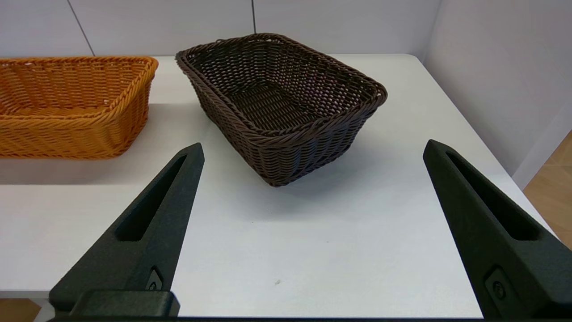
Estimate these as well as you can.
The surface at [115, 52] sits 738 mm from the camera.
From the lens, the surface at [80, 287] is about 65 mm away.
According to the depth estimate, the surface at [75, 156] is 422 mm from the camera.
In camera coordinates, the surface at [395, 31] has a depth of 675 mm.
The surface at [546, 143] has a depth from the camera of 355 mm.
